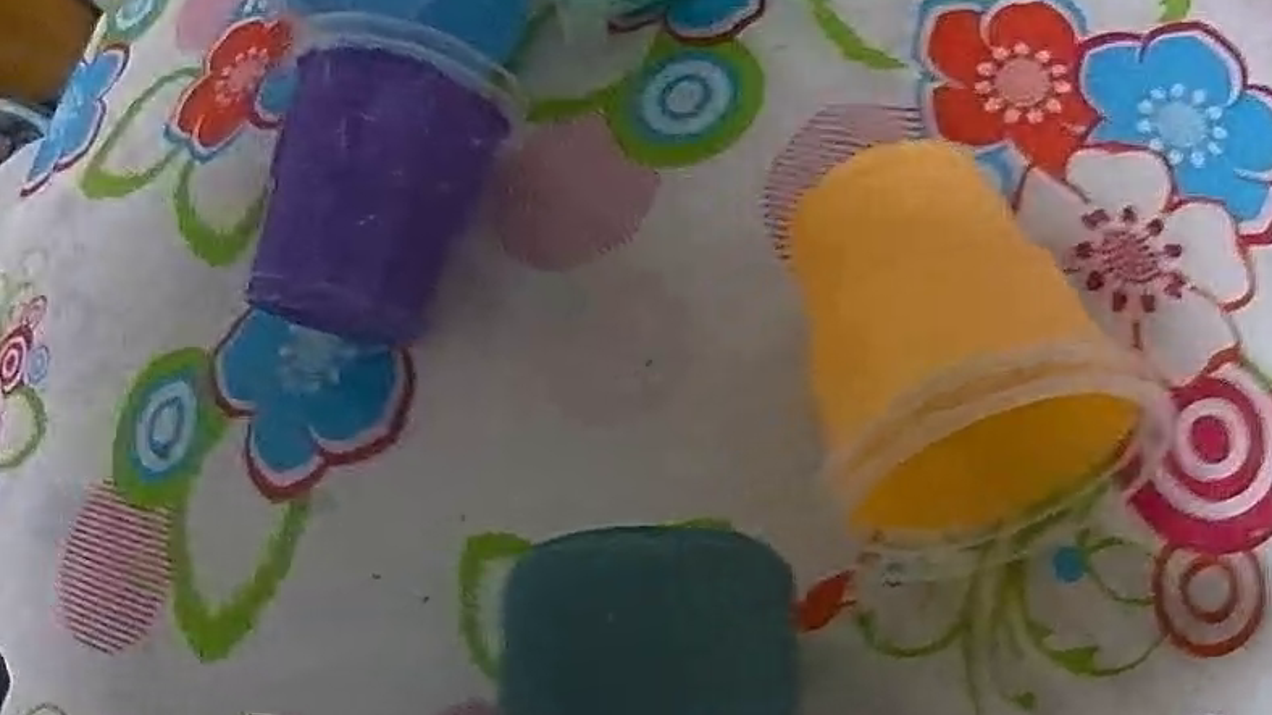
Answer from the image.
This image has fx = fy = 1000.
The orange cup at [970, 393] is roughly 0.06 m across.
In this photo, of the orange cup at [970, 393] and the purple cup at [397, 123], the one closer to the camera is the orange cup.
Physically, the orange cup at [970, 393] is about 0.09 m in length.
